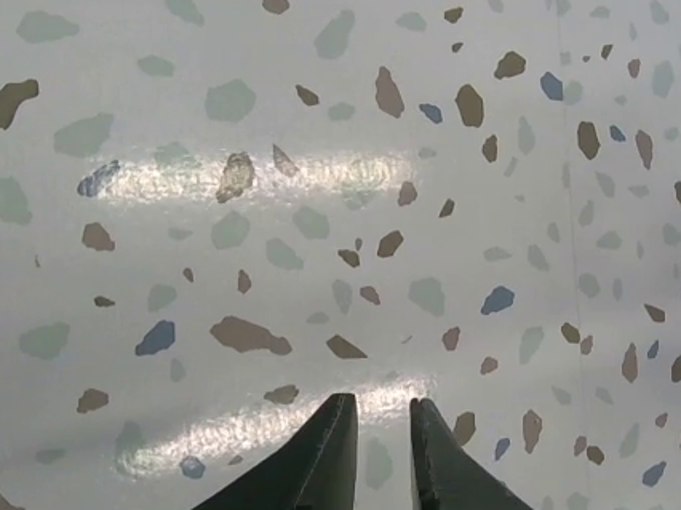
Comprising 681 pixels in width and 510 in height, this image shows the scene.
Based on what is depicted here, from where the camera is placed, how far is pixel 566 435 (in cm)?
29.6

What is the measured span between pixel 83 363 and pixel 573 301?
218mm

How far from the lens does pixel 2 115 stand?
8.43 inches

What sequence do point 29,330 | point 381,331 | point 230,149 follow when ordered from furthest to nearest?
1. point 381,331
2. point 230,149
3. point 29,330

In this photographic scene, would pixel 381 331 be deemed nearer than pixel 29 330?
No

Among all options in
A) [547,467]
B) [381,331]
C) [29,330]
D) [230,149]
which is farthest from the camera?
[547,467]

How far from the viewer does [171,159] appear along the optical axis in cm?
23.2

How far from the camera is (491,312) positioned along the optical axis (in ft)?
0.922

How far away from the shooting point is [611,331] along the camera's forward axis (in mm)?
308

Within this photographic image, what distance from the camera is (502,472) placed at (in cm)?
28.1

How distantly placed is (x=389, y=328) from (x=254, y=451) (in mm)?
73

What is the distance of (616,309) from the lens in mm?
310

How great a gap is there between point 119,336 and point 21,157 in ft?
0.214

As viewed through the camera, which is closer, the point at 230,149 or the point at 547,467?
the point at 230,149

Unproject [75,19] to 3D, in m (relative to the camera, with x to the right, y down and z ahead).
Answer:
(-0.086, -0.077, 0.223)

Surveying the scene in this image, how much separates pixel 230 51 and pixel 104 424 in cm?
14.0

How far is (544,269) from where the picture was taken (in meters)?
0.293

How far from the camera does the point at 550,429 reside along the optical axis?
0.292 metres

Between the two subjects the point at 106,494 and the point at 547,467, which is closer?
the point at 106,494

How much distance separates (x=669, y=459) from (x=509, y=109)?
0.214m

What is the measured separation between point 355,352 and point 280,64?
11.6 centimetres

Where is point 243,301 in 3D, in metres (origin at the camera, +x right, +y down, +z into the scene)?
(-0.036, 0.018, 0.240)

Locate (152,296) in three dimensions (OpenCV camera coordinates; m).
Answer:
(-0.066, 0.015, 0.229)
